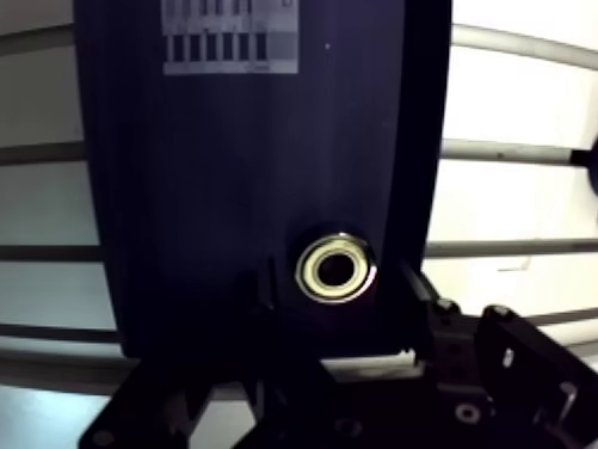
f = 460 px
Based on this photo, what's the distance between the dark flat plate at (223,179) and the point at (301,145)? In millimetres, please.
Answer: Close to 34 mm.
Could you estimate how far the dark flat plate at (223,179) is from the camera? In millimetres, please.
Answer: Depth: 181 mm.
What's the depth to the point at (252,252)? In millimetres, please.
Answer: Roughly 196 mm from the viewpoint.
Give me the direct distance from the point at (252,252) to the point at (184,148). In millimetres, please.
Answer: Somewhere around 53 mm.
